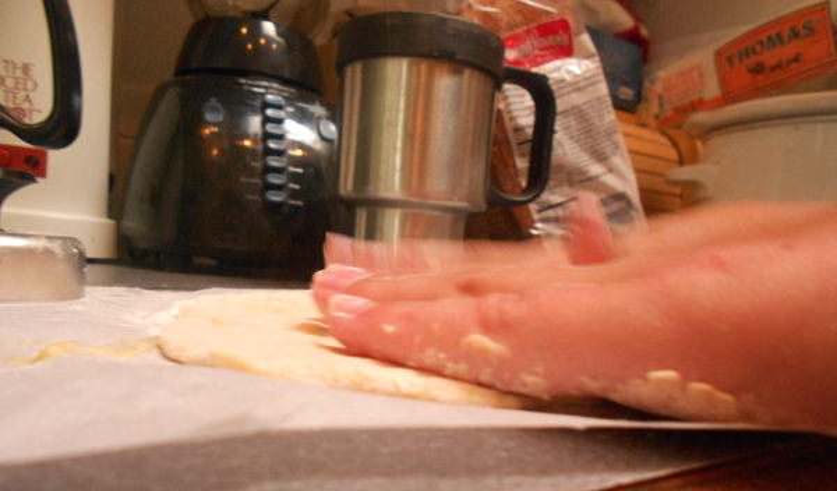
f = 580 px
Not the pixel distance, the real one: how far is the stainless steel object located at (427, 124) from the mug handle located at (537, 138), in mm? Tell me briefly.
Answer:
~90mm
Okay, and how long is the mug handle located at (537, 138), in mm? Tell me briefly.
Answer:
Probably 84mm.
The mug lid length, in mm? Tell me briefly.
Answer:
Around 88mm long.
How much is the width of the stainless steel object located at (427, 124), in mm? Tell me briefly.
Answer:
Best guess: 125mm.
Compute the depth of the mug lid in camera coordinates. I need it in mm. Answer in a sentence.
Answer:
That's 305mm.
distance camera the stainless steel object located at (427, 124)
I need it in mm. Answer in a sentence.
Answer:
Its depth is about 320mm.
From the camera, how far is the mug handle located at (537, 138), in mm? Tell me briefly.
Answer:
Roughly 374mm.
